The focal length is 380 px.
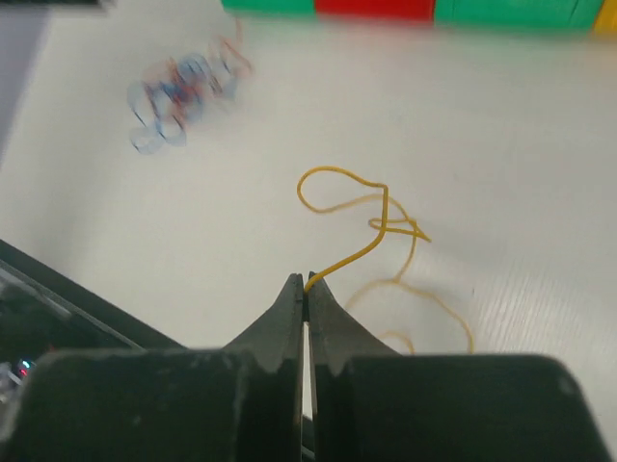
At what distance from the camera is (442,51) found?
356 millimetres

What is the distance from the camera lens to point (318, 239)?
1.250 ft

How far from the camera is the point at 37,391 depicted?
0.032 meters

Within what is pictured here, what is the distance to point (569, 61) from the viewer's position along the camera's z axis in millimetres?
315

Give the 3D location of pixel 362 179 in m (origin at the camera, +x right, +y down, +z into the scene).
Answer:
(0.052, -0.056, 0.371)

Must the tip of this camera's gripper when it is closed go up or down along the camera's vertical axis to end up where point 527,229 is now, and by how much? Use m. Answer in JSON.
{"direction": "up", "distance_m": 0.023}

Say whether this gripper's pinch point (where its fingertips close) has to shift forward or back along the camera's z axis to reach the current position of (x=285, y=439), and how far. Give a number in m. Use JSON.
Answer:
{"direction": "back", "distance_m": 0.085}

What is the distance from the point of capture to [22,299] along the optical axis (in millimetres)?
516

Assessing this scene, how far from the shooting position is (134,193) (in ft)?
1.596

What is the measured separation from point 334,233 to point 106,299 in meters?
0.317

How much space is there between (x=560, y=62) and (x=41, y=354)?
2.192 ft

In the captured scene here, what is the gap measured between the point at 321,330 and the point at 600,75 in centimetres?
35.4

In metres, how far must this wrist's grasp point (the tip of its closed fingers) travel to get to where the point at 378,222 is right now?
0.223

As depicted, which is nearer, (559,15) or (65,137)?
(559,15)

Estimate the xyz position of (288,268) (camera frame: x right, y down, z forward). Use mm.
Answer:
(-22, 33, 389)

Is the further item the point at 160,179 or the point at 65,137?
the point at 65,137

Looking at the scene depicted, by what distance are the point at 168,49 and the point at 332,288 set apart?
0.387 m

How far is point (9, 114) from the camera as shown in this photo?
24.75 inches

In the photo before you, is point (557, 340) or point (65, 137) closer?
point (557, 340)

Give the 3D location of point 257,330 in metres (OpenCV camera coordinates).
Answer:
(-0.012, 0.023, 0.090)

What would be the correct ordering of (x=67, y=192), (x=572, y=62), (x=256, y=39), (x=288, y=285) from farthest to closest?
(x=67, y=192) > (x=256, y=39) > (x=572, y=62) > (x=288, y=285)

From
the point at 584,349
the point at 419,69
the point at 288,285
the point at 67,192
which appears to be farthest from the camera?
the point at 67,192

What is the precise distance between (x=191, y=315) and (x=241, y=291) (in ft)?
0.235

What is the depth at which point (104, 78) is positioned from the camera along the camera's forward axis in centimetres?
53.8

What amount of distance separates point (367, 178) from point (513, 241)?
0.141 m

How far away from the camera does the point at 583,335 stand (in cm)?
28.7

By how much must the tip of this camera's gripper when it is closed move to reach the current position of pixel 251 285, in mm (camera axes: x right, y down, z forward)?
(-61, 35, 254)
